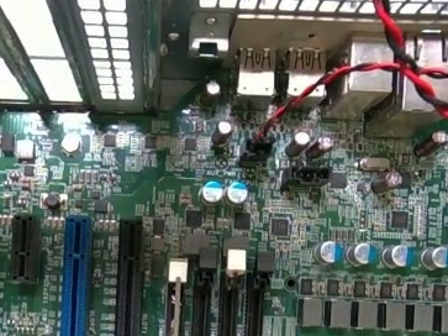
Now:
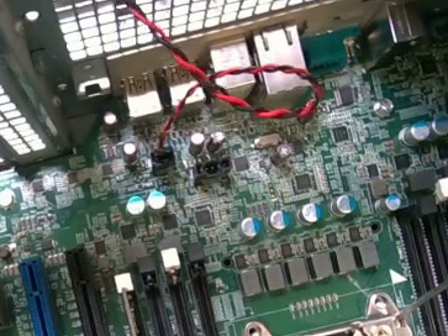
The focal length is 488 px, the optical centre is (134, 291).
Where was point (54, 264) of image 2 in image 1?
[103, 231]
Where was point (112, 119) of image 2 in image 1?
[215, 90]
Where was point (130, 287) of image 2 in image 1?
[183, 278]
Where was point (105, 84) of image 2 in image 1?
[223, 47]
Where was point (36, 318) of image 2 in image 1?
[68, 282]
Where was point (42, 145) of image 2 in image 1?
[131, 95]
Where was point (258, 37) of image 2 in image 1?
[411, 43]
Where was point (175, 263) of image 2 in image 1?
[240, 268]
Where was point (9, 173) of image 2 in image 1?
[82, 117]
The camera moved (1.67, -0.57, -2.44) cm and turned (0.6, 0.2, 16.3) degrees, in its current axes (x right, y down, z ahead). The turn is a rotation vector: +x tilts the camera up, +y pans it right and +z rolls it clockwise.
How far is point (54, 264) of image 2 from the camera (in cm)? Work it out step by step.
In image 1: (103, 231)
Lens distortion: small
Corrected for the turn = (103, 231) rotated by (-0.6, -0.2, -16.3) degrees = (86, 247)
Shift in x = 86 - 54 = 32 px
Pixels from centre = 86 - 134 = -48 px
Depth = (focal length × move right - pixels from centre × move ahead) / shift = (488 × 1.67 - (-48) × (-2.44)) / 32 = (814.96 - 117.12) / 32 = 697.84 / 32 = 21.8 cm
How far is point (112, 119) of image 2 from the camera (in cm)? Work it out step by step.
In image 1: (215, 90)
Lens distortion: small
Corrected for the turn = (215, 90) rotated by (-0.6, -0.2, -16.3) degrees = (154, 82)
Shift in x = 154 - 112 = 42 px
Pixels from centre = 154 - 134 = 20 px
Depth = (focal length × move right - pixels from centre × move ahead) / shift = (488 × 1.67 - 20 × (-2.44)) / 42 = (814.96 - (-48.8)) / 42 = 863.76 / 42 = 20.6 cm
